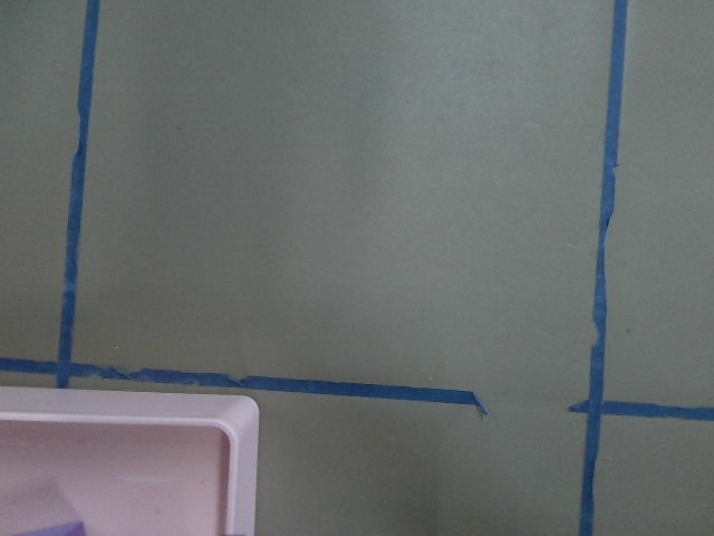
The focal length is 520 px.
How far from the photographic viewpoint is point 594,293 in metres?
0.386

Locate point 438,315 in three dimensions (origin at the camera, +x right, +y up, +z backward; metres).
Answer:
(0.061, -0.037, -0.388)

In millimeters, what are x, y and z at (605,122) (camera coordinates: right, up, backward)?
(187, 109, -391)

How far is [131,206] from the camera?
15.51 inches

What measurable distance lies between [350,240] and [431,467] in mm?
179

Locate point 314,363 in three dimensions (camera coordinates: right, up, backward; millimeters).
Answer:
(-33, -73, -388)

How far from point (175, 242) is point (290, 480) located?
19.9 cm

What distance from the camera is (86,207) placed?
0.395 m

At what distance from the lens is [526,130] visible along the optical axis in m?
0.391

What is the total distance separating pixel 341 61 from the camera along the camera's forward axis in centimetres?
39.6

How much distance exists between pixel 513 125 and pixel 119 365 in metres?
0.349

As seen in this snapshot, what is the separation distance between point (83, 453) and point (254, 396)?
0.135m

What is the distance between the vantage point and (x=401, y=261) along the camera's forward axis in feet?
1.279

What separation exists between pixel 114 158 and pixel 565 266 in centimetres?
35.2

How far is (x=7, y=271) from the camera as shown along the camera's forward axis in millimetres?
393

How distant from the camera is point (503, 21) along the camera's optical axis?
0.395 meters

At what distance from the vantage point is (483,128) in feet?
1.286

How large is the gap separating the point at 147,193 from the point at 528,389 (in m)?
0.323
